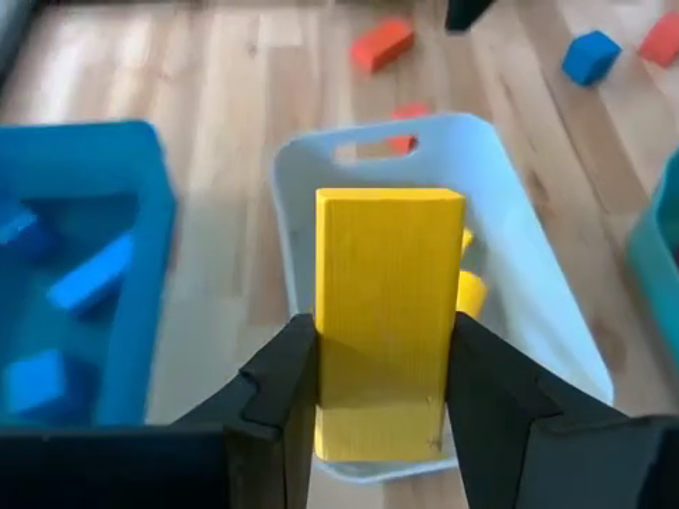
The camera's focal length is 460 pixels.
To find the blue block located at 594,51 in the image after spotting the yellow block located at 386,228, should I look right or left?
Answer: right
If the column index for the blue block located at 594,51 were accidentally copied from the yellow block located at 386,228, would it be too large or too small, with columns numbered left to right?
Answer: too small
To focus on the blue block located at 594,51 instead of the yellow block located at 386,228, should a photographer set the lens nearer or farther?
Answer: farther
